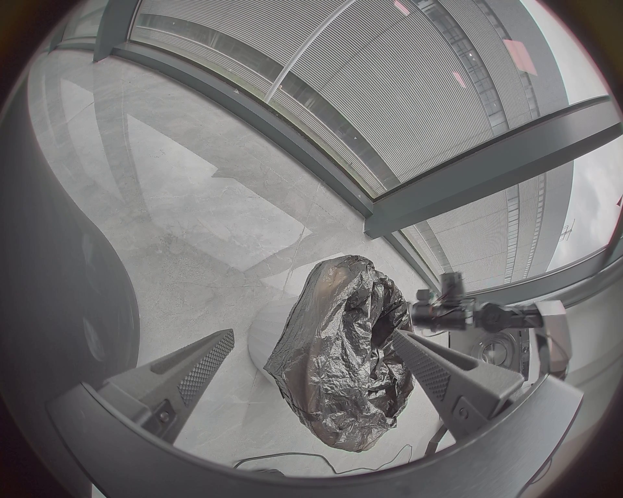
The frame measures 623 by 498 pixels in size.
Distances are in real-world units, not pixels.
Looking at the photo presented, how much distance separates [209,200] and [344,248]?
40.6 centimetres

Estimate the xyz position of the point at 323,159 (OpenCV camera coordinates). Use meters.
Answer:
(0.038, -0.309, 0.528)

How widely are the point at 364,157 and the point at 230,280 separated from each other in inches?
23.50

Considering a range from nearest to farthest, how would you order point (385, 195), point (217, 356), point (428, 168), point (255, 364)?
point (217, 356) < point (255, 364) < point (428, 168) < point (385, 195)

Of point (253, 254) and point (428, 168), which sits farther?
point (428, 168)

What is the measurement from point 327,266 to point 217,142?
0.413 m

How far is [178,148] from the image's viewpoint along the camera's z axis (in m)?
0.276

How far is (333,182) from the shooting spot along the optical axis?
0.560 metres

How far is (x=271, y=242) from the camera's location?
38.5 centimetres

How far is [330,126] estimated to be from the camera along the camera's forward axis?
0.484 meters

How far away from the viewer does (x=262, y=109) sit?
0.409m

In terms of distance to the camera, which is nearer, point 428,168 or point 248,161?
point 248,161

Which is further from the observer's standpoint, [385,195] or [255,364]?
[385,195]

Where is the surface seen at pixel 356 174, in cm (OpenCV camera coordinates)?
(17.8, -30.4, 62.6)

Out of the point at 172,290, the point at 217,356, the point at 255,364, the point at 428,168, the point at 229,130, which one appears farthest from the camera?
the point at 428,168

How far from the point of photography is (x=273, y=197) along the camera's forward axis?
1.360ft

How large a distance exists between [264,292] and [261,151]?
0.380 metres

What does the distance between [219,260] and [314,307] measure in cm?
23.2

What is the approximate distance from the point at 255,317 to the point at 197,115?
0.532m

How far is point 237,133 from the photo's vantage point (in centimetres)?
38.3

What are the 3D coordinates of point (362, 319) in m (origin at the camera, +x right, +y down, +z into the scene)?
(0.054, 0.073, 0.166)

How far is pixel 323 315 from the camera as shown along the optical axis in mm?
152

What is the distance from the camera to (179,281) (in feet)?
0.808
